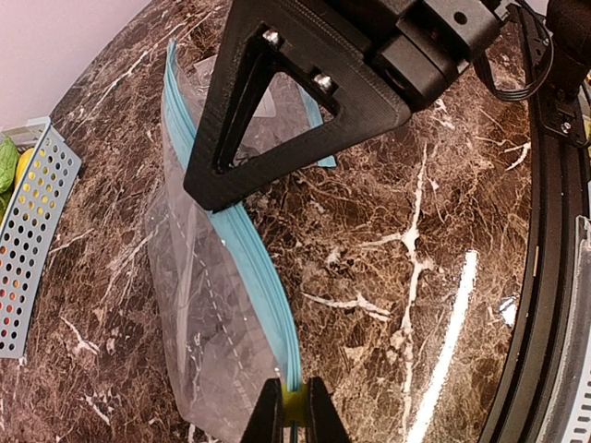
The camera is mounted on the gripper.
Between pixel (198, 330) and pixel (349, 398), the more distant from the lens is pixel (198, 330).
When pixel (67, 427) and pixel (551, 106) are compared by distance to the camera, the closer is pixel (67, 427).
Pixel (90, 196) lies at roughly 33 centimetres from the camera.
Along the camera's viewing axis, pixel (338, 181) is 28 centimetres out.
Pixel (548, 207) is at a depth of 23 centimetres.
